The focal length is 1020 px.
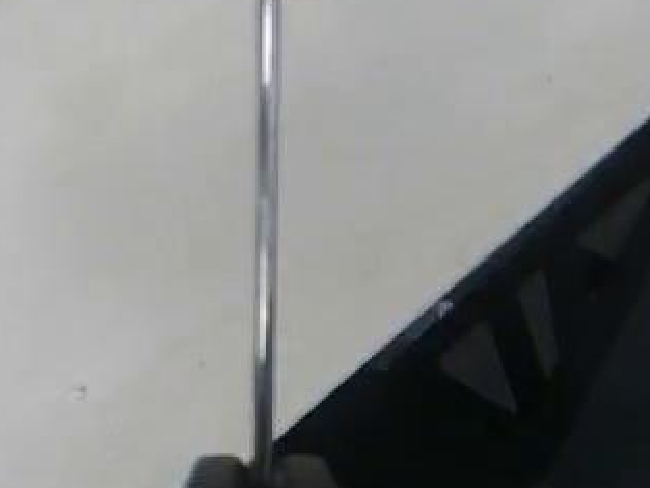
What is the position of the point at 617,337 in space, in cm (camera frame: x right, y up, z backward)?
(13.3, -4.3, -47.9)

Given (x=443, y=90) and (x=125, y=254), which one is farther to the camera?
(x=443, y=90)

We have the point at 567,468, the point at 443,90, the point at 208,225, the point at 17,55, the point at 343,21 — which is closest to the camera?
the point at 17,55

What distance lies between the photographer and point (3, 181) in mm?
248

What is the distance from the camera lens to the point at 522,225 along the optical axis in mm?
373

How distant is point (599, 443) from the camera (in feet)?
1.638

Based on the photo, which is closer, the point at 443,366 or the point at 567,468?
the point at 567,468

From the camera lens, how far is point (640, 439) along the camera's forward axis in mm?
503

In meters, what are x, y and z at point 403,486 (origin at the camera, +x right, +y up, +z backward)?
(0.037, -0.115, -0.486)

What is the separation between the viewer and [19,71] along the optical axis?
250 mm

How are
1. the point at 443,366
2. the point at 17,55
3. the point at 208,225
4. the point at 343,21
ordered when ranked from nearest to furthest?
the point at 17,55 → the point at 208,225 → the point at 343,21 → the point at 443,366

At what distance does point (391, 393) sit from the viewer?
57.7 cm

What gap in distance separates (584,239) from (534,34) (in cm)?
15.3

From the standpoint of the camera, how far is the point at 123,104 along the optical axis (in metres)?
0.269

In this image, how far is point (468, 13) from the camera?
1.161ft

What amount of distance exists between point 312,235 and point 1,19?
11.2cm

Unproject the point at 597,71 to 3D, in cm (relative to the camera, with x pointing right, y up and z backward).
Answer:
(10.2, 6.5, -39.8)

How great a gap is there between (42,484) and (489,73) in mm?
205

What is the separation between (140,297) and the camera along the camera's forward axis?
0.894ft

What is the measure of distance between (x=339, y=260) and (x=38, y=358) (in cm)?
10.4

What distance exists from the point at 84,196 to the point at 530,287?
31.9 centimetres

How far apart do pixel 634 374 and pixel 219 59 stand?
287 millimetres
